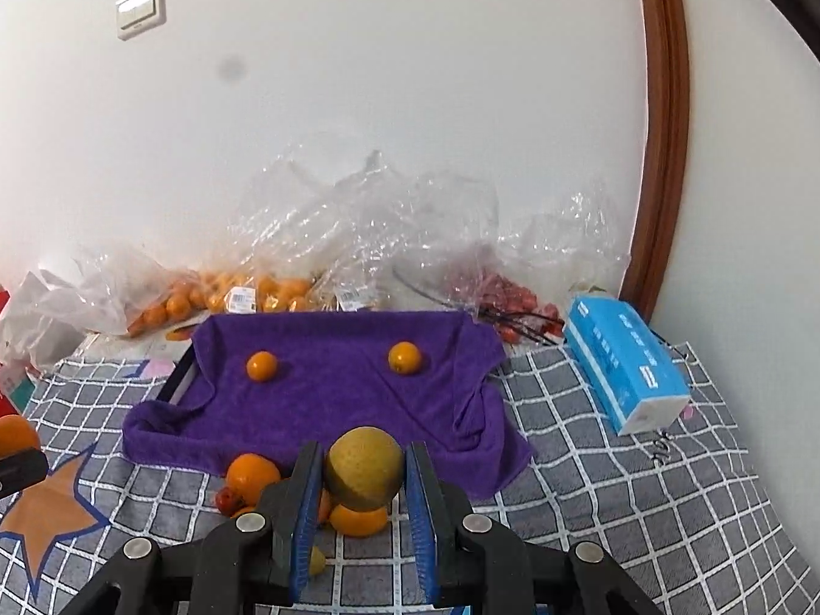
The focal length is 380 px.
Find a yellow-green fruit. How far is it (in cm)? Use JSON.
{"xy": [365, 463], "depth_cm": 10.3}
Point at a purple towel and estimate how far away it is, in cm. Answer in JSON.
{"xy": [334, 383], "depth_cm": 39.3}
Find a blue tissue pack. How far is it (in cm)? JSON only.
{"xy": [642, 392], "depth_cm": 26.8}
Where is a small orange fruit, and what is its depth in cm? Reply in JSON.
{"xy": [250, 474], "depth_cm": 26.5}
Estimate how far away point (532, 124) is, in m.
0.42
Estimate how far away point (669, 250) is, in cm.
44.7
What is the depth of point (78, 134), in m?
0.42
